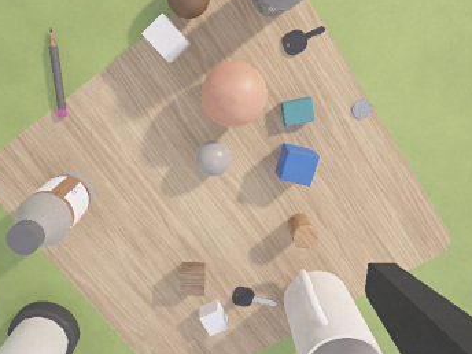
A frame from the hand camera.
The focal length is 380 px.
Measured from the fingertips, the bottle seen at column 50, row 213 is 29.3 centimetres away.
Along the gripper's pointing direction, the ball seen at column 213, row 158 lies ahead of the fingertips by 29.4 centimetres.
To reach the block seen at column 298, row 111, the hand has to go right.
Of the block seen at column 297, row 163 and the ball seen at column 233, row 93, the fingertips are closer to the ball.
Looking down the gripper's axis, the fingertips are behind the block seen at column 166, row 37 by 29.4 centimetres.
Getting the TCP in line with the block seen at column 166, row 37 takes 2.4 centimetres left and 7.8 centimetres up.
